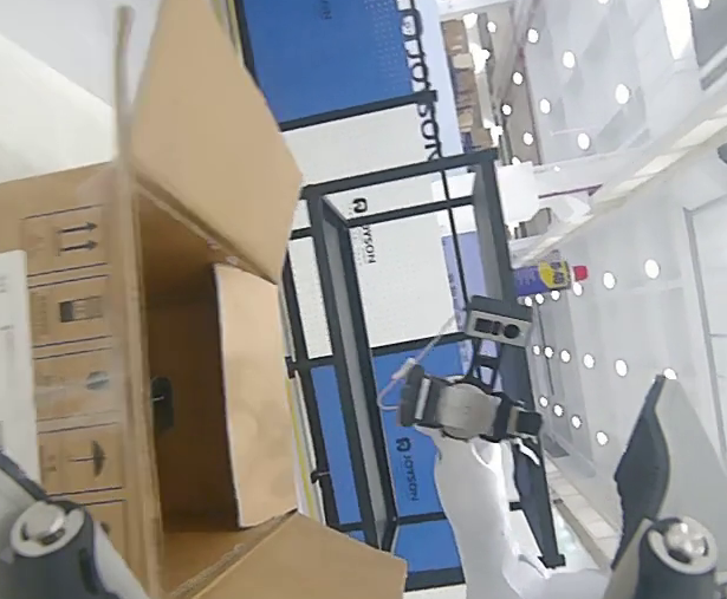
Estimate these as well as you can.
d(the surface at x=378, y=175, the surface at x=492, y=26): 5.454 meters.
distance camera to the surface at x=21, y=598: 0.067 meters.
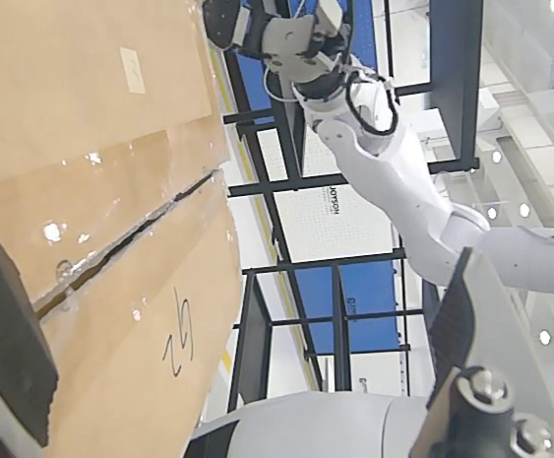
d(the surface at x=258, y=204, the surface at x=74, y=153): 3.701 meters.
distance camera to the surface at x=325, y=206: 3.840 meters.
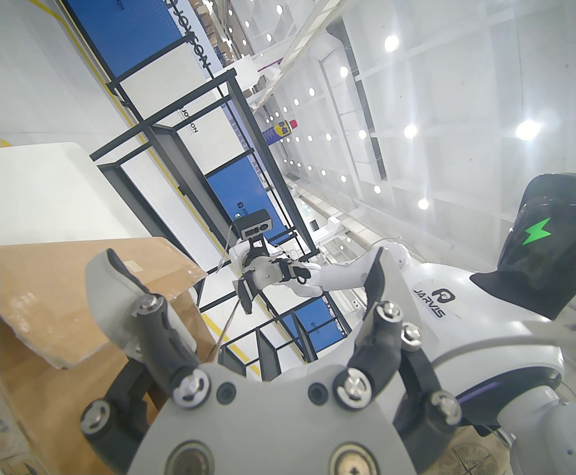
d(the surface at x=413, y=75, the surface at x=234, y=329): 4.812 meters.
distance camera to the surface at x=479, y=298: 0.352 meters.
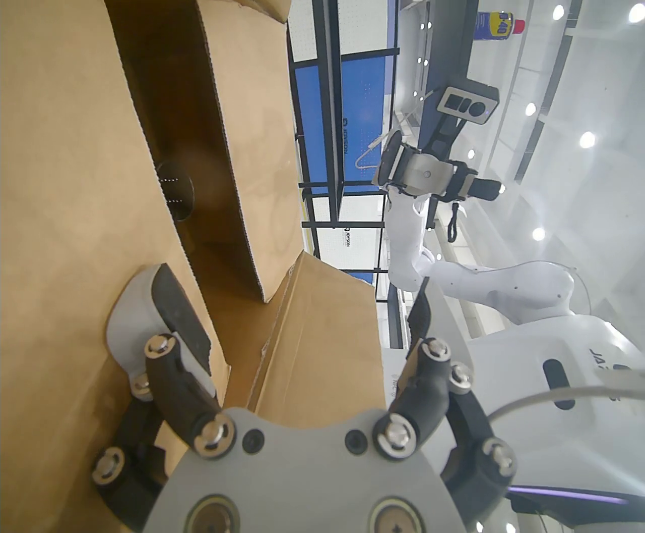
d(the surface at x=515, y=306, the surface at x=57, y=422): 0.672 meters.
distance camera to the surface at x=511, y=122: 4.025 meters.
